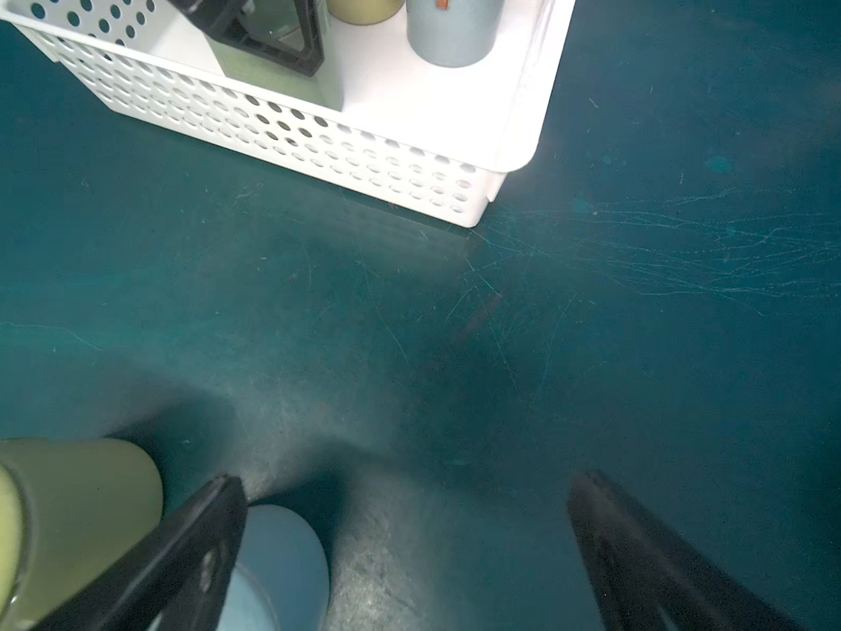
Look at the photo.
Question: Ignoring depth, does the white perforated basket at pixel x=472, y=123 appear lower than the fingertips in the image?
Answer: no

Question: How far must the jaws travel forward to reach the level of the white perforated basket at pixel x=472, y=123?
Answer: ~10.4 inches

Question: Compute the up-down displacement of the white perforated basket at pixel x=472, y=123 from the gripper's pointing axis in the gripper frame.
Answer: 3.2 inches up

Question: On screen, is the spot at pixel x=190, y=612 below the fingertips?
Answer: yes

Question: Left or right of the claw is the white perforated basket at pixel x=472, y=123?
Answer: right

